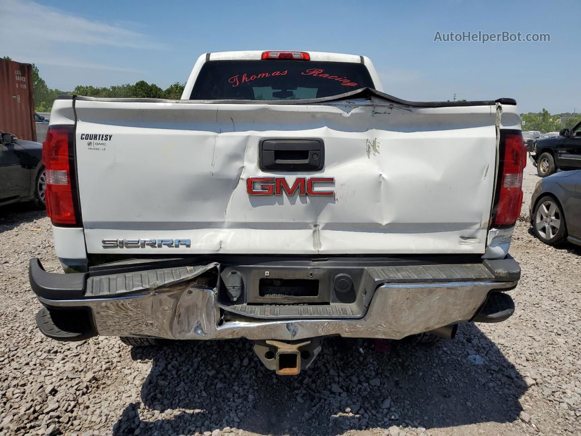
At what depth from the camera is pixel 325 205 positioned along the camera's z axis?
2227 millimetres

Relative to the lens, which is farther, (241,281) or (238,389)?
(238,389)

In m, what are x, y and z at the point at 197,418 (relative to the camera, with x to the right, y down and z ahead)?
(-0.56, 1.21, 2.52)

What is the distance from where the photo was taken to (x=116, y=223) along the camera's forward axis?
7.13ft

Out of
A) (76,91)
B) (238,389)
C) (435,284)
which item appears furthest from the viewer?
(76,91)

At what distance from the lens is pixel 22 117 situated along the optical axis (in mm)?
11969

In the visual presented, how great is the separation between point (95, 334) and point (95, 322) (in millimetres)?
114

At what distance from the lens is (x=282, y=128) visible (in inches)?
86.2

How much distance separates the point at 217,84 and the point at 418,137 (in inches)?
94.6

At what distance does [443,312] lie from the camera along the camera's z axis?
219 centimetres

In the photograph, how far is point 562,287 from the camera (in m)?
4.70

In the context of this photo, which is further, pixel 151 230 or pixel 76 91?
pixel 76 91

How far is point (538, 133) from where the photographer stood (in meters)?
34.9

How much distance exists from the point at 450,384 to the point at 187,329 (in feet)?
6.25

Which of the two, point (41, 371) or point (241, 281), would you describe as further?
point (41, 371)

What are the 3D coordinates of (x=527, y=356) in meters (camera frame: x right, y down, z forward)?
(1.85, 1.09, 3.28)

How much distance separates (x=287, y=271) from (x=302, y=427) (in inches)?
38.7

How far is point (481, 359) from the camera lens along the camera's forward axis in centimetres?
323

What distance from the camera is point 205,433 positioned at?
2.40 meters

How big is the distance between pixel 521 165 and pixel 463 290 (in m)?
0.78

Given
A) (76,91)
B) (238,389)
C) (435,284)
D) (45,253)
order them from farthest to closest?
(76,91)
(45,253)
(238,389)
(435,284)

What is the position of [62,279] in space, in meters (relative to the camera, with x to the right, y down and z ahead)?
(-1.12, 0.30, 2.05)

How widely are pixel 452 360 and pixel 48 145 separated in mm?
3059
